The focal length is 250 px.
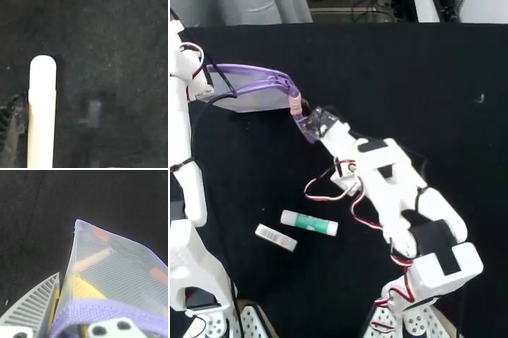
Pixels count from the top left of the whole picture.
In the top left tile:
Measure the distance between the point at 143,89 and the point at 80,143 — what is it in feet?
0.144

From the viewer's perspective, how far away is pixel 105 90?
13.3 cm

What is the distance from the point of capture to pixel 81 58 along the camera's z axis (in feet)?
0.408

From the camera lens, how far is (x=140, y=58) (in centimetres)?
13.1

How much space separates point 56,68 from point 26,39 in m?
0.021

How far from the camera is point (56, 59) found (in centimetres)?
12.2

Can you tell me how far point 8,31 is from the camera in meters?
0.111

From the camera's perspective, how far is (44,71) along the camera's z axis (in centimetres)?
12.0

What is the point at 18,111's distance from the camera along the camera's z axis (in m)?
0.114

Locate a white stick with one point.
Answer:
(41, 120)

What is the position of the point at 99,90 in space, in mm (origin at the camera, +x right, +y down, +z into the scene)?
(8, 3, 132)

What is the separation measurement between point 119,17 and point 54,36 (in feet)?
0.107

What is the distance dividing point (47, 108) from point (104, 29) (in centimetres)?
4.8

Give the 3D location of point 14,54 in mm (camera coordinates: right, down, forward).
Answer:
(-33, -14, 116)

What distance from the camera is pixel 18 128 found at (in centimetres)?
11.5
